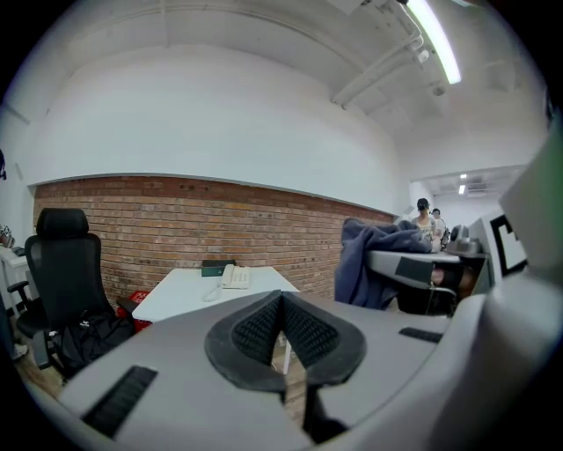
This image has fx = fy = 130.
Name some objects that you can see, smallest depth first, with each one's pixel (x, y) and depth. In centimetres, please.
- blue-gray jacket: [354, 284]; 13.1 cm
- white desk telephone: [233, 277]; 75.8 cm
- dark green box: [209, 268]; 81.6 cm

